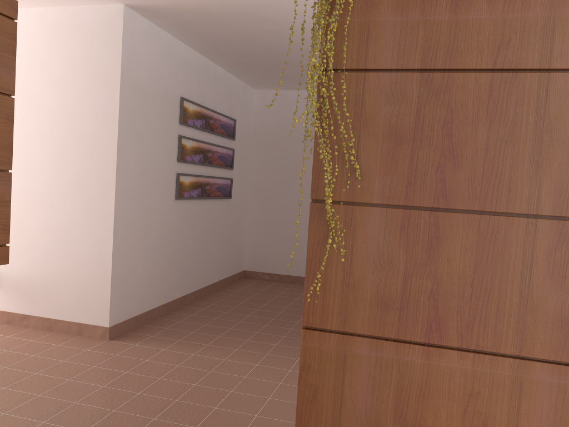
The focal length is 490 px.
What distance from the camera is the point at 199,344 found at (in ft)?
12.3

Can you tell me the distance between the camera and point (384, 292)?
148 centimetres

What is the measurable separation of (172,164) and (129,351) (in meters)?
1.74

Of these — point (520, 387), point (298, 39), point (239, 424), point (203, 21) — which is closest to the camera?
point (520, 387)

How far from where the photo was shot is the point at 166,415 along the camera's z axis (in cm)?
260

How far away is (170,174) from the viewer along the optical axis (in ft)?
14.7

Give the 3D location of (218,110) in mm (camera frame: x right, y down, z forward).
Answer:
(-722, -1130, 5402)

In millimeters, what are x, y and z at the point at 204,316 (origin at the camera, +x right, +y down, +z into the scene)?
(-738, 954, 4562)

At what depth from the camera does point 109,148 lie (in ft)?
12.1

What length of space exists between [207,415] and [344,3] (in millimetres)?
2136

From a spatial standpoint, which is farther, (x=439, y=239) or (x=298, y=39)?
(x=298, y=39)

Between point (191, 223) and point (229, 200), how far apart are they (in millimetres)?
1015

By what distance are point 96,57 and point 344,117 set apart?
2.84m

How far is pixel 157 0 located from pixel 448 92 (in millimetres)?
2745

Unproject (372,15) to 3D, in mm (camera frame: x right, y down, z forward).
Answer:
(260, -587, 1464)

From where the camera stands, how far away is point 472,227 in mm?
1410

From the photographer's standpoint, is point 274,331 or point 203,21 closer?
point 203,21

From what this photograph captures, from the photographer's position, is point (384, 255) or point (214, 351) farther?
point (214, 351)

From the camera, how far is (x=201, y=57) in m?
4.90

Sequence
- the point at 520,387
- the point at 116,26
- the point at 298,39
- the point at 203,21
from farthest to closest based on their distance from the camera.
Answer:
1. the point at 298,39
2. the point at 203,21
3. the point at 116,26
4. the point at 520,387

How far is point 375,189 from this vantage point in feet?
4.85

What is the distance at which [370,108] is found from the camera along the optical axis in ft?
4.84

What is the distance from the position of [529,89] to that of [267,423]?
2034mm
